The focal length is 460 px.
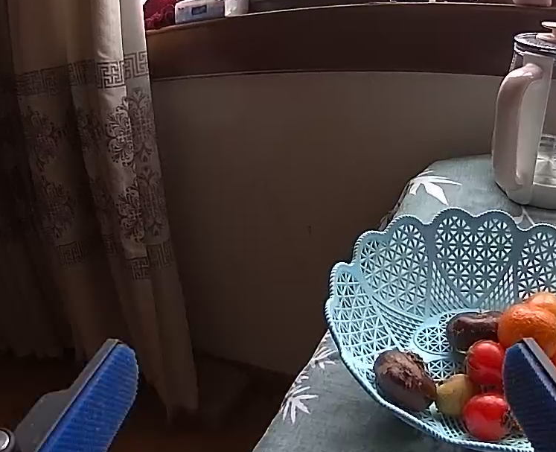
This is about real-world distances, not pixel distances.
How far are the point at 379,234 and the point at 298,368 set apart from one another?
866 mm

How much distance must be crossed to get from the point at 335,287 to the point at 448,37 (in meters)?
0.540

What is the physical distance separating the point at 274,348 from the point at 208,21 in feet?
2.542

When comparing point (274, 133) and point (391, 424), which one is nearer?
point (391, 424)

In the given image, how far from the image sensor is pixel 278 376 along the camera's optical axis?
1.168m

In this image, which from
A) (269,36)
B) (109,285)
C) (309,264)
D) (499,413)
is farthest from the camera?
(109,285)

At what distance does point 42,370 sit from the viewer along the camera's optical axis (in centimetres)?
132.9

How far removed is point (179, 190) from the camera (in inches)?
40.67

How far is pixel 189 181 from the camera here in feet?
3.315

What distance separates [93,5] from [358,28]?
496mm

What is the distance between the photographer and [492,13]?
0.591m

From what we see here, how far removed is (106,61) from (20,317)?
3.187ft

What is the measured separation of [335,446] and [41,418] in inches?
7.92

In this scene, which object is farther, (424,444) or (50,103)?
(50,103)

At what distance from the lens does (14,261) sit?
1.214 metres

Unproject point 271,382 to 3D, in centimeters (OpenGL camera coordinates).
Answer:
(-2.3, -42.4, -119.8)

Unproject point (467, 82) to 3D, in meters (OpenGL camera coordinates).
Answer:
(0.297, 0.229, -0.658)

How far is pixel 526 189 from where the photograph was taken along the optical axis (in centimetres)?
46.1

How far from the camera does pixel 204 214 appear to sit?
1.029 meters

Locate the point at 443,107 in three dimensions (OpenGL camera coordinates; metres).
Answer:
(0.267, 0.193, -0.694)

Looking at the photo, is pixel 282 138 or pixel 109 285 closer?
pixel 282 138

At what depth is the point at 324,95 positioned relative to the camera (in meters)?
0.782

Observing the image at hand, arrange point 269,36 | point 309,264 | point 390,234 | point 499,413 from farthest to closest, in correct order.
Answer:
point 309,264
point 269,36
point 390,234
point 499,413
